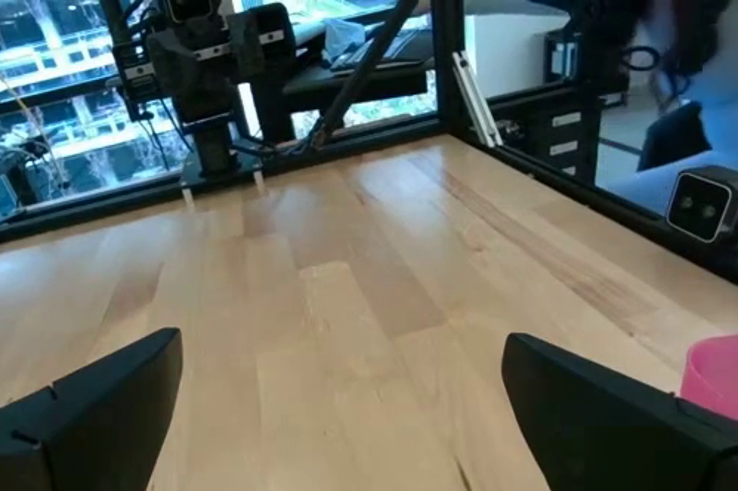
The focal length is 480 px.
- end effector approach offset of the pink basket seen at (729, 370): 7.1 centimeters.
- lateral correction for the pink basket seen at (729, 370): Right.
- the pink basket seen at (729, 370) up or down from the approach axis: Down.
